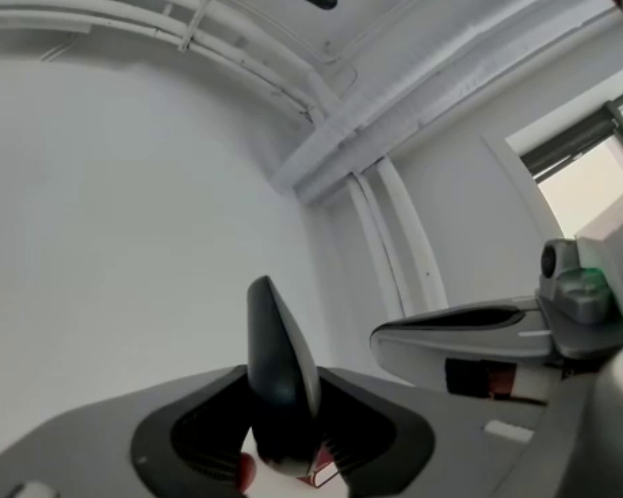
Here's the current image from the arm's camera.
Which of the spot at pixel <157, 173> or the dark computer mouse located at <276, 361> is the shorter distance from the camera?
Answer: the dark computer mouse located at <276, 361>
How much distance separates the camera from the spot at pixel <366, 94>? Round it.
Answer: 77 cm
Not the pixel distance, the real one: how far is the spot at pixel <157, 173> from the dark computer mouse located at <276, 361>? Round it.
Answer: 89 cm
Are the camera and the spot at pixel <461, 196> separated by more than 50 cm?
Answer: yes
